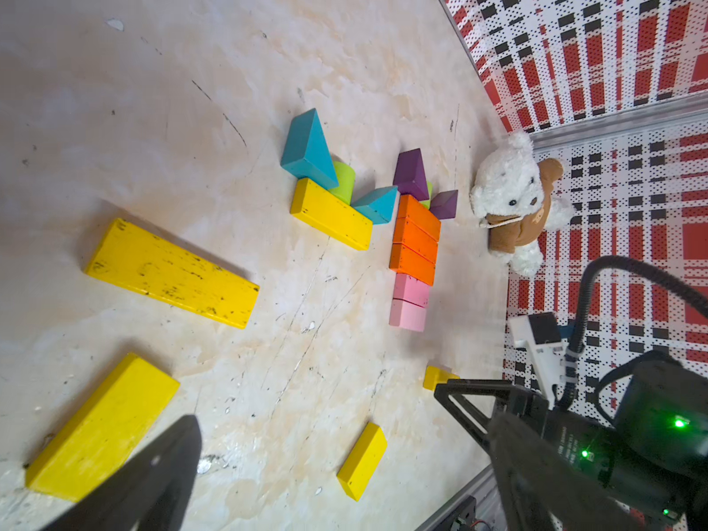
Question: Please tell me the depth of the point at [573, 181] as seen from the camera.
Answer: 29.2 inches

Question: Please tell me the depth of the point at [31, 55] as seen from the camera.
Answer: 5.2 inches

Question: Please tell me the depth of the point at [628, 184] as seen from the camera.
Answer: 26.5 inches

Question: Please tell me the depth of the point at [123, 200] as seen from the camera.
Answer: 6.3 inches

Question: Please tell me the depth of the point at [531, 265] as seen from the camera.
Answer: 27.1 inches

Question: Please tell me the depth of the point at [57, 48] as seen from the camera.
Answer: 5.5 inches

